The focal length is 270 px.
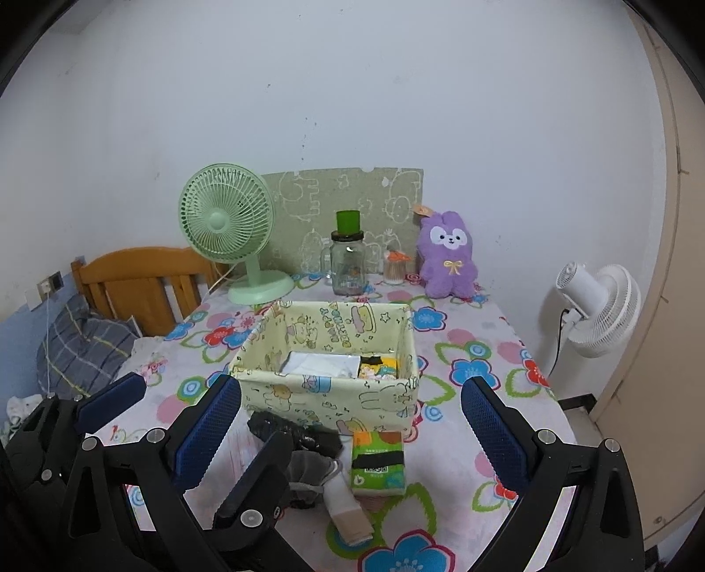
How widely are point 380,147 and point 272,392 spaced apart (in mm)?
591

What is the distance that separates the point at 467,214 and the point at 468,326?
328 mm

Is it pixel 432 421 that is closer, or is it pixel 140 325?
pixel 432 421

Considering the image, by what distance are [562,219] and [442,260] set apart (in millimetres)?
454

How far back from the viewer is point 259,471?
7.6 cm

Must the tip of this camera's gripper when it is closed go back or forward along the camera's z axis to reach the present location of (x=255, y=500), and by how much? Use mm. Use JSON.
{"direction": "back", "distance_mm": 65}

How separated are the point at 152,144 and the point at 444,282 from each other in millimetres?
949

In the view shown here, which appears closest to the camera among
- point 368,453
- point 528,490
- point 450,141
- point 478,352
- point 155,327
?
point 528,490

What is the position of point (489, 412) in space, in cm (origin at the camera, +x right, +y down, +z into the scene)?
(4.9, 3.9, 8.1)

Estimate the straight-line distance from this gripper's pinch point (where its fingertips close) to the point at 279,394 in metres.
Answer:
0.163

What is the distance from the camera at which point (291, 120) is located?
0.562m

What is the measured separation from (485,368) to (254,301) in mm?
497

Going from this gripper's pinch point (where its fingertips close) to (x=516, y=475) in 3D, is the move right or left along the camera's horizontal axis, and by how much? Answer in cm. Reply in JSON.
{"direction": "right", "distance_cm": 4.8}

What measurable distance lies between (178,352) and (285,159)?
51.8 cm

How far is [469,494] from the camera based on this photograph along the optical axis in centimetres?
20.5

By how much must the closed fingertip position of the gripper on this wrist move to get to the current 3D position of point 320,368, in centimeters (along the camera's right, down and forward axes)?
(-4.0, 5.3, 22.4)

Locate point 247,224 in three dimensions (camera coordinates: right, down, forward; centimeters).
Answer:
(-19.6, -14.8, 48.0)

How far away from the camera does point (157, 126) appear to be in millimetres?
550

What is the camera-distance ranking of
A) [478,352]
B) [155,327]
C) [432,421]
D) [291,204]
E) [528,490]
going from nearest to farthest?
[528,490] < [432,421] < [478,352] < [291,204] < [155,327]

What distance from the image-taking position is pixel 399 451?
0.809ft

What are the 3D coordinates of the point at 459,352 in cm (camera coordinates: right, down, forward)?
(18.0, 8.3, 41.8)

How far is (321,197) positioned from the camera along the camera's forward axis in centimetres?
65.6

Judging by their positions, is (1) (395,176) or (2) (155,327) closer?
(1) (395,176)

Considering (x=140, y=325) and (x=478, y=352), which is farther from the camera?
(x=140, y=325)

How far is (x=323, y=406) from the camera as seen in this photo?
26.4 centimetres

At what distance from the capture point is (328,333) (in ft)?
1.288

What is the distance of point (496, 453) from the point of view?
71 millimetres
